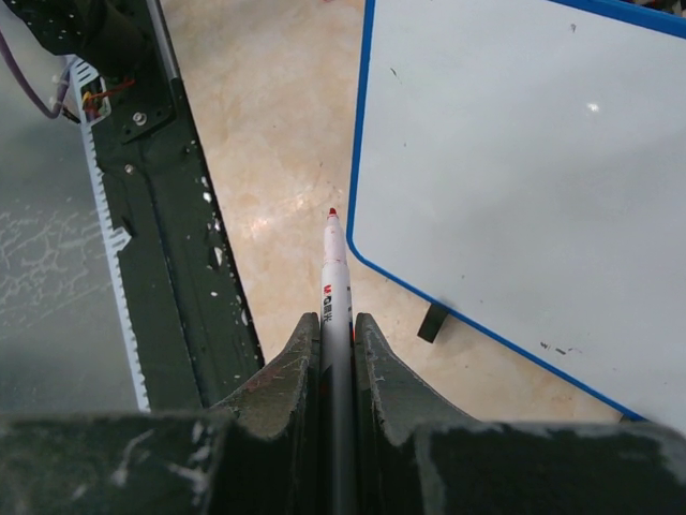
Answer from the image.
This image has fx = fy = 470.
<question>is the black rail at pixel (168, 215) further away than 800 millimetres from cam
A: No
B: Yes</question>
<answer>A</answer>
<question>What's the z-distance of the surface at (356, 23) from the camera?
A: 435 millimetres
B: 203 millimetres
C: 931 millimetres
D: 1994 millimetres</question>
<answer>A</answer>
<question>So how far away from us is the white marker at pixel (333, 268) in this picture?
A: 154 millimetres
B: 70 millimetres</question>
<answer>A</answer>
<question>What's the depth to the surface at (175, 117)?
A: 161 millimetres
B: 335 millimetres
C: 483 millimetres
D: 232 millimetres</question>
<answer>C</answer>
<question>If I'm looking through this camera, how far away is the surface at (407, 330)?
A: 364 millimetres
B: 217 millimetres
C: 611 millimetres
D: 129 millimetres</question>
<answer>A</answer>
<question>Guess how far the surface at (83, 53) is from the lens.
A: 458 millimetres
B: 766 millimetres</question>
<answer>A</answer>
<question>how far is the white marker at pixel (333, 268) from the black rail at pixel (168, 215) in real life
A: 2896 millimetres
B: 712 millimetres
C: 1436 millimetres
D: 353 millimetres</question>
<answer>D</answer>
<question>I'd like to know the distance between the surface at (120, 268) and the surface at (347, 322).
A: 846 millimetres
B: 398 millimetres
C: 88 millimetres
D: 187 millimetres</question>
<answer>B</answer>
